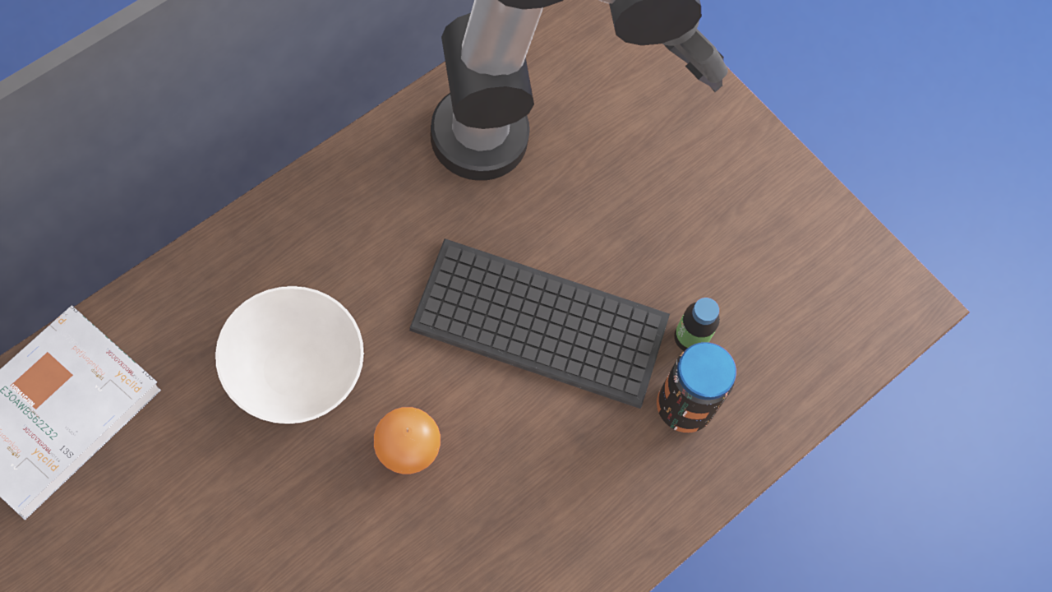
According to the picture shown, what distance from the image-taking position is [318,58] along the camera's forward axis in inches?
77.52

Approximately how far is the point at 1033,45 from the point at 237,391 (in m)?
2.121

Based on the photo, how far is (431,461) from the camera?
1.622 meters

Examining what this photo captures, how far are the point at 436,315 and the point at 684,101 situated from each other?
467 mm

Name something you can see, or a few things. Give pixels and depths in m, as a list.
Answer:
- bowl [289, 354]: 1.690 m
- jar [696, 387]: 1.581 m

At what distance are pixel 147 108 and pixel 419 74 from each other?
1.888ft

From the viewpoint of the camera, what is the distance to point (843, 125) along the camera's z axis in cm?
291.1

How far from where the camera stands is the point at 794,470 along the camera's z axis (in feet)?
8.546

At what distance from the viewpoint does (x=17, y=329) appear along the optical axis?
197.6cm

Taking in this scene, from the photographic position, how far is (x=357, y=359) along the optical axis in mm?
1654

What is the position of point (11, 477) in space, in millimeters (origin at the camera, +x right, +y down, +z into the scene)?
(-583, 206, 1575)

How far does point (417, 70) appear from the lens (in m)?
2.219

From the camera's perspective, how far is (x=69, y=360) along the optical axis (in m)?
1.634

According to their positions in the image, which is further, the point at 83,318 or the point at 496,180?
the point at 496,180

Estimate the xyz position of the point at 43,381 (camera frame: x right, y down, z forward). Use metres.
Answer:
(-0.564, 0.099, 1.622)

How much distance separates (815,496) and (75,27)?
1744mm

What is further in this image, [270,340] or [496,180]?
[496,180]

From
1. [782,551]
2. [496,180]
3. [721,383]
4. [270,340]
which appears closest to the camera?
[721,383]
